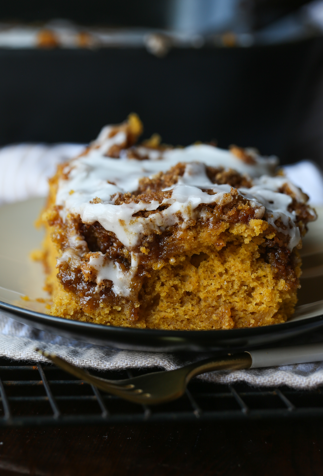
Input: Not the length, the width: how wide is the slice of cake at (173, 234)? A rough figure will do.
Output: 6 centimetres
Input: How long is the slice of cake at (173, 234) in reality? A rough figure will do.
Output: 9 centimetres
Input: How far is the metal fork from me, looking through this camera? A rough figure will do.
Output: 21 centimetres
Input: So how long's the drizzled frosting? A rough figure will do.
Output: 9 centimetres
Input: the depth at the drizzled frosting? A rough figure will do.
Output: 24 centimetres
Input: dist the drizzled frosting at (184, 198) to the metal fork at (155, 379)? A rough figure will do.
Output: 6 centimetres
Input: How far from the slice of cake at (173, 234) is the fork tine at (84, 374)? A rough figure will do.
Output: 6 centimetres
